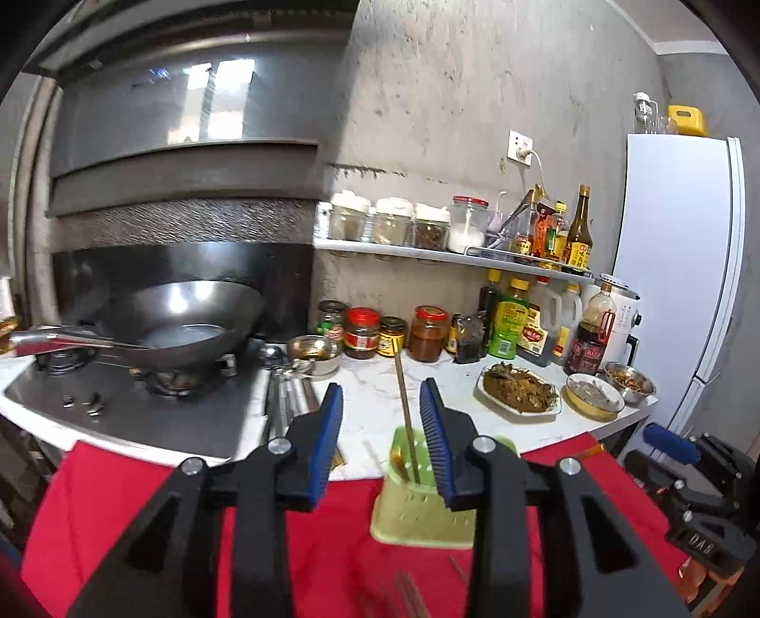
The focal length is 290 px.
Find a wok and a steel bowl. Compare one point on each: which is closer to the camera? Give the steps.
Wok: pixel (170, 327), depth ~ 54.0 cm
Steel bowl: pixel (320, 351), depth ~ 64.5 cm
Compare the depths: 54.0 < 64.5
Closer: wok
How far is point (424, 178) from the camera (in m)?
0.652
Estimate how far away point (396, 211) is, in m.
0.564
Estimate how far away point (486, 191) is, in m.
0.690
